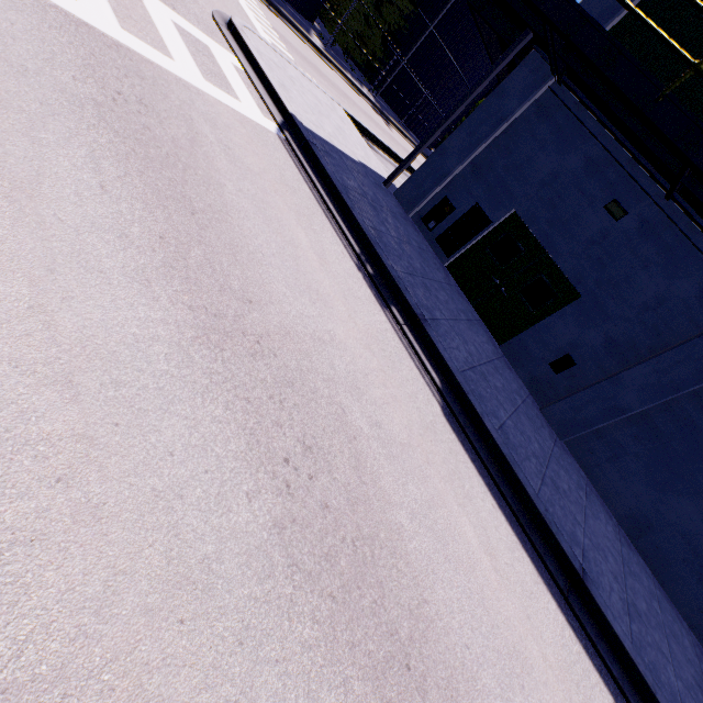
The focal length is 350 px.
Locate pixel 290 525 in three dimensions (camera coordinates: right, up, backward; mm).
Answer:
(-496, -1417, -2861)

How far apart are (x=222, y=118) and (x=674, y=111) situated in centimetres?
749

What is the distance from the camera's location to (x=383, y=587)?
317 centimetres

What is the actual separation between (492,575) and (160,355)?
15.1 ft

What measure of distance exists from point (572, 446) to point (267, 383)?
9.17 m

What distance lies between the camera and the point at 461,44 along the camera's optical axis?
2995 cm

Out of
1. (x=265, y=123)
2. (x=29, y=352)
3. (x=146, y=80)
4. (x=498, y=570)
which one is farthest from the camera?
(x=265, y=123)

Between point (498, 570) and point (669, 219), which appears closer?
point (498, 570)

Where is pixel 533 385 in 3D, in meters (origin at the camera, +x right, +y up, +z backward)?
(5.06, -0.93, -9.79)

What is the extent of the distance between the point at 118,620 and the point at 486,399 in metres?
6.50

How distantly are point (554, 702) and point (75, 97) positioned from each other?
28.0 ft

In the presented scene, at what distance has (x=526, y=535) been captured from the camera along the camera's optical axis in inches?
221

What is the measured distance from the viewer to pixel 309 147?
804cm

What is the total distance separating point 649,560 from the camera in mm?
8609

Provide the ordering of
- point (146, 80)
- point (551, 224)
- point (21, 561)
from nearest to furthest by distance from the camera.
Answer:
point (21, 561), point (146, 80), point (551, 224)

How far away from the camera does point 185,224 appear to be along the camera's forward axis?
3957 millimetres

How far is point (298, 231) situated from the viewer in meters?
5.85

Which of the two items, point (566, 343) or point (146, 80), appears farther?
point (566, 343)

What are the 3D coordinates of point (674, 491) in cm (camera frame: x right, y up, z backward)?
(759, -329, -825)

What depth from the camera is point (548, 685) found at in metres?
4.02

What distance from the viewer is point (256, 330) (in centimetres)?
384

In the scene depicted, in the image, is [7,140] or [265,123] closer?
[7,140]

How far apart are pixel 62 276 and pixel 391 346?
4.39 metres
